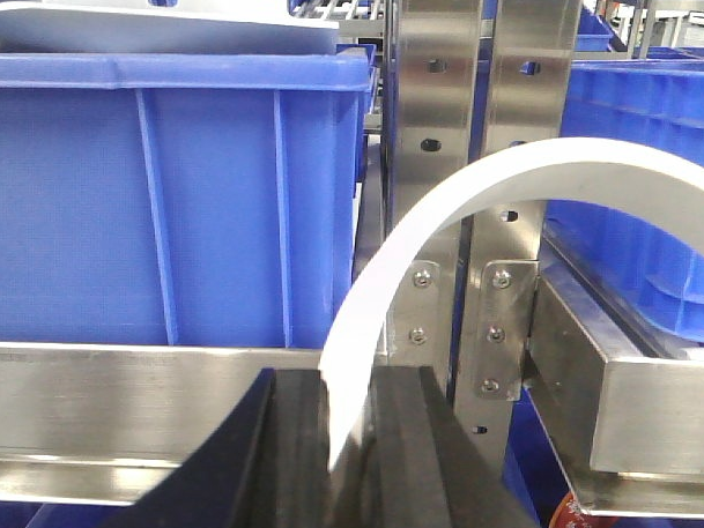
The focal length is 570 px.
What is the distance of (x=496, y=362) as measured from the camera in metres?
0.448

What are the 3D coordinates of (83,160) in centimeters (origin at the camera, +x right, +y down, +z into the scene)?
(-13.4, -5.2, 28.2)

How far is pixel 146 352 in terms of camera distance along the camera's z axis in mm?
320

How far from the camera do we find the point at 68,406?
1.088 ft

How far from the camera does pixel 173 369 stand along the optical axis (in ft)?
1.063

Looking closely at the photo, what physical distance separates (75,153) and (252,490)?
0.250 metres

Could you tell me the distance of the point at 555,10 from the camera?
0.336m

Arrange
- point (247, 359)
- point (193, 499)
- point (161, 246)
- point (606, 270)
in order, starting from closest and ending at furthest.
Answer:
point (193, 499) < point (161, 246) < point (247, 359) < point (606, 270)

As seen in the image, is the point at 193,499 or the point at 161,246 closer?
the point at 193,499

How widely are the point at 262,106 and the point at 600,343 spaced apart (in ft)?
0.751

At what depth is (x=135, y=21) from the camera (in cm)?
28.0

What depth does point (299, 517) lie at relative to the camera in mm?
79

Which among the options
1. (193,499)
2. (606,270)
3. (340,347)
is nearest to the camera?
(193,499)

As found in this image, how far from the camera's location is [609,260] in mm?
438

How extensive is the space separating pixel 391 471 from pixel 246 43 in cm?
26.6

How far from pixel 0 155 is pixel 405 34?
0.228 meters

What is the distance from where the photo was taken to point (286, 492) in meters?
0.082

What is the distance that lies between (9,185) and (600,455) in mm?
352

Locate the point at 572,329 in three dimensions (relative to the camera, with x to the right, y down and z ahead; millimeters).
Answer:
(137, 41, 364)

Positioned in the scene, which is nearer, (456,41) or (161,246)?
(161,246)

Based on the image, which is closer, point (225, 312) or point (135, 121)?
point (135, 121)

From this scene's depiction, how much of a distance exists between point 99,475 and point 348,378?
287 mm

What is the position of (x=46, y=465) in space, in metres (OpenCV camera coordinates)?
(-0.178, 0.117, 0.337)
